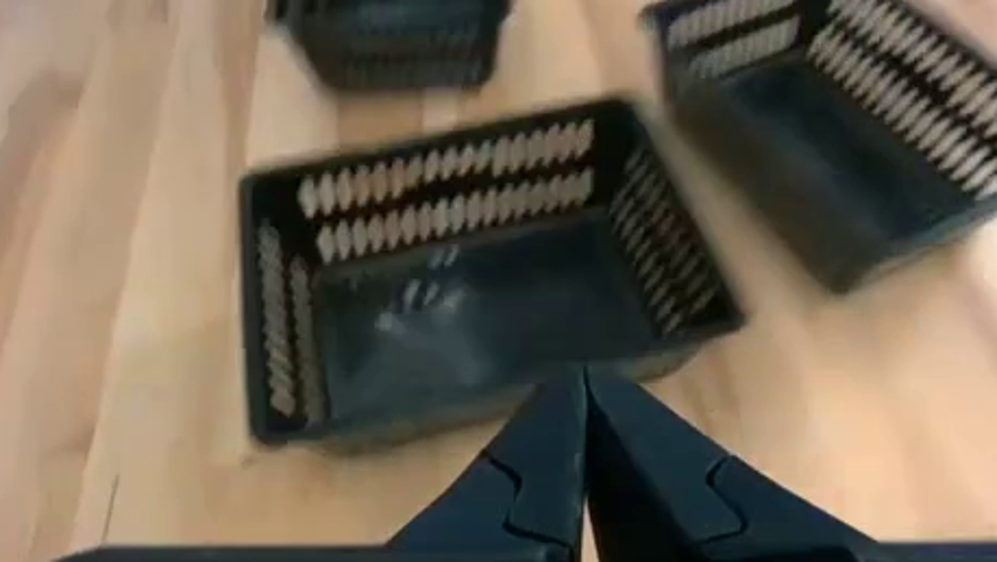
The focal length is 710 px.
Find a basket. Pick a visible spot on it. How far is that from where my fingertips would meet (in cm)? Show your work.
Where the fingertips would meet: pixel (597, 408), depth: about 10.9 cm
Basket: pixel (882, 136), depth: about 33.6 cm
Ahead = object depth - fingertip depth = 33.6 - 10.9 = 22.7 cm
Right of the fingertips: about 15.8 cm
Down from the fingertips: about -9.1 cm
Straight-line distance = sqrt(ahead^2 + right^2 + down^2) = sqrt(22.7^2 + 15.8^2 + (-9.1)^2) = 29.1 cm
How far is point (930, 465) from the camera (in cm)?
24.7
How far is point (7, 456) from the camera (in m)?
0.258
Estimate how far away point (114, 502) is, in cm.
24.8
